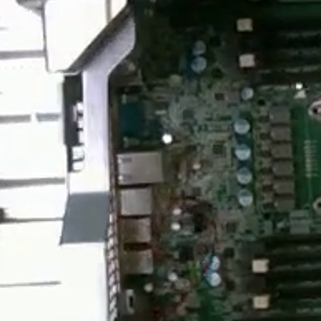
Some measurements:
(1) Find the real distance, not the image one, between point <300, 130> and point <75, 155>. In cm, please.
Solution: 17.0 cm
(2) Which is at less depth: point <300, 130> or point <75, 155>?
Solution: point <75, 155>
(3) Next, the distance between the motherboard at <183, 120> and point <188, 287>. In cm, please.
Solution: 9.8 cm
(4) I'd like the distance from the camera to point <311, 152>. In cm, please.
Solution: 38.1 cm
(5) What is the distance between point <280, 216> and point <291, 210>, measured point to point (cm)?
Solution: 0.9 cm
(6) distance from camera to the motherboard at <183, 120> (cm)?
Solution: 38.7 cm
